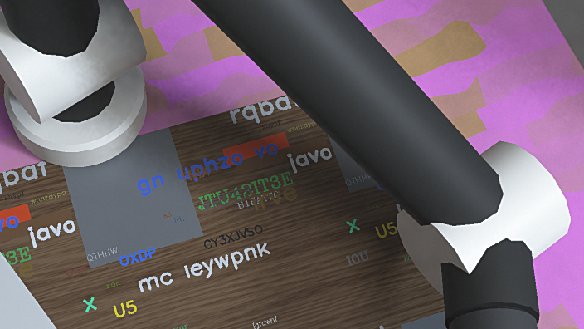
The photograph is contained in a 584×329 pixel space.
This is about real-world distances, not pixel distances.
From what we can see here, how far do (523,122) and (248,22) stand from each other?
0.342 m

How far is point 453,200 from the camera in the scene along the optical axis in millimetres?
650

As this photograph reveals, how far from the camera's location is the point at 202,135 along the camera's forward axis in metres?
0.802

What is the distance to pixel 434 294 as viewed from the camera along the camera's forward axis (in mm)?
763

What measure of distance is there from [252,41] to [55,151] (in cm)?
25.0

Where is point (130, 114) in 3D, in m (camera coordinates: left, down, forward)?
(0.117, -0.036, 0.767)

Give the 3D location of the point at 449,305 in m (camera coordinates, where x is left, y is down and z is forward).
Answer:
(-0.099, 0.089, 0.667)

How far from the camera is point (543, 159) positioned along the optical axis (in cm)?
81.3

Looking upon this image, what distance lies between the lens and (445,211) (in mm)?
655

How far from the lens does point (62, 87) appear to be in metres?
0.688

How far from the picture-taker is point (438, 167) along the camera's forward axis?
635 millimetres

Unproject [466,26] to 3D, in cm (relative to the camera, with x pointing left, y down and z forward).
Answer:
(-14.2, -11.2, 85.7)

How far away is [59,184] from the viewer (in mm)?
779

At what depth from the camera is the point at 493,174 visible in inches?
26.60

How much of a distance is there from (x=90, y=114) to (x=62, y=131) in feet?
0.077

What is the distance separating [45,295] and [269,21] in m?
0.301
